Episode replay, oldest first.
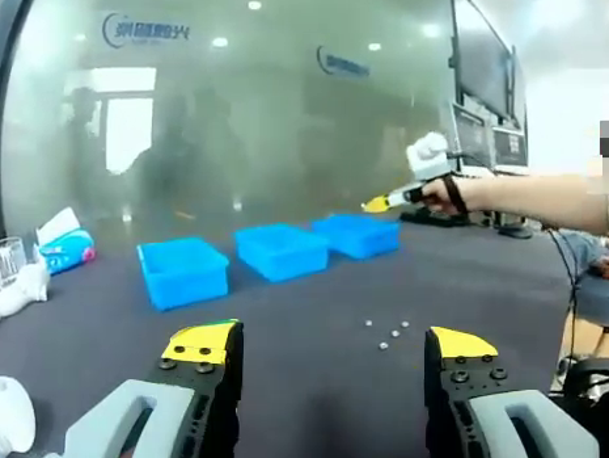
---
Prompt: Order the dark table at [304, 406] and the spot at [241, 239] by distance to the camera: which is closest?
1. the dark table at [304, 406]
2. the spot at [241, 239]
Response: 1

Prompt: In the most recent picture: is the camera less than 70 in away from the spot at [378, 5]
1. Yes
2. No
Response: 1

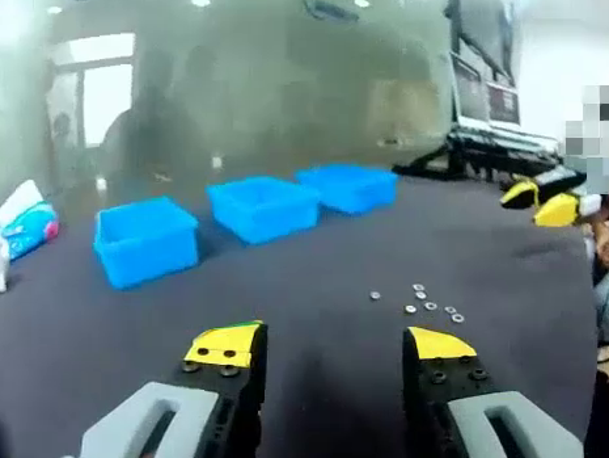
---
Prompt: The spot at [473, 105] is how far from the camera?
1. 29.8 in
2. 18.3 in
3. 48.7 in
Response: 1

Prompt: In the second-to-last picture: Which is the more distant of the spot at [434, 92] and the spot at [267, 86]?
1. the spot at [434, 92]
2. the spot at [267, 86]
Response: 1

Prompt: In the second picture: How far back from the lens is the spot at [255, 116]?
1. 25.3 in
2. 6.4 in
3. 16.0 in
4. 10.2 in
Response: 1

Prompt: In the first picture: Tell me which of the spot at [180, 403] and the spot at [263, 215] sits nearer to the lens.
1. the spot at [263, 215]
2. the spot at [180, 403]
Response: 2

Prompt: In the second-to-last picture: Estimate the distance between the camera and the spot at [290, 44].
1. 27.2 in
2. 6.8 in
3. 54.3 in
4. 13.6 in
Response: 1

